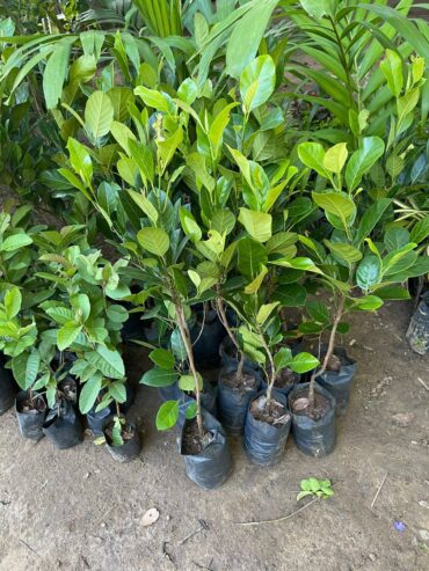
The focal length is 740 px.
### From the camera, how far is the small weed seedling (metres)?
About 1.63 m from the camera.

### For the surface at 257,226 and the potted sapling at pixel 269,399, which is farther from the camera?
Probably the potted sapling at pixel 269,399.

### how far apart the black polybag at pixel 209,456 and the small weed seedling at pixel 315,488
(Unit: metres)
Around 0.25 m.

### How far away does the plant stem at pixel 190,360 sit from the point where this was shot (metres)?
Approximately 1.50 m.

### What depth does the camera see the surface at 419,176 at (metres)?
Close to 1.41 m.

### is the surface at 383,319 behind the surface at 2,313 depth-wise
yep

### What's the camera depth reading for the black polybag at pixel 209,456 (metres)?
The depth is 1.58 m.

